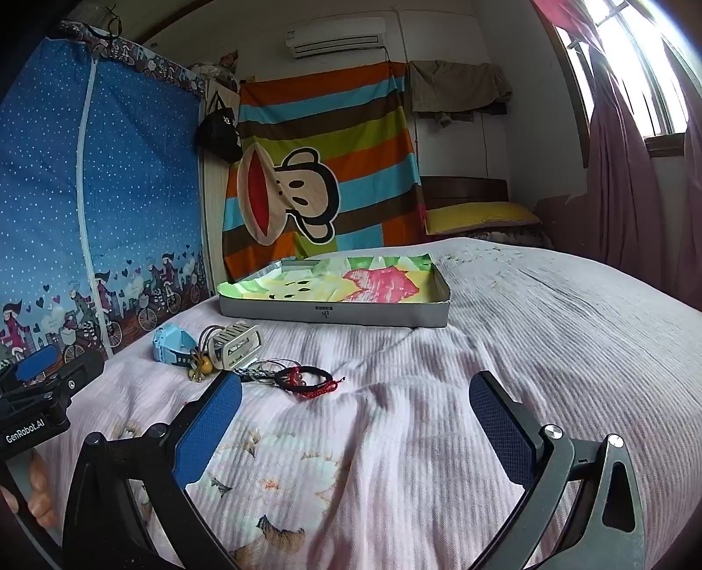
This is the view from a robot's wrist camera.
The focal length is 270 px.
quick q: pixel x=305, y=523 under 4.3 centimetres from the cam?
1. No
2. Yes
1
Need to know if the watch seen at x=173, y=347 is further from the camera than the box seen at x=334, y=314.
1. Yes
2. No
2
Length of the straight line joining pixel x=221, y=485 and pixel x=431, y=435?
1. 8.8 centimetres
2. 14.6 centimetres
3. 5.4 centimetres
2
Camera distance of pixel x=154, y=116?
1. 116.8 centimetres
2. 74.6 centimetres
2
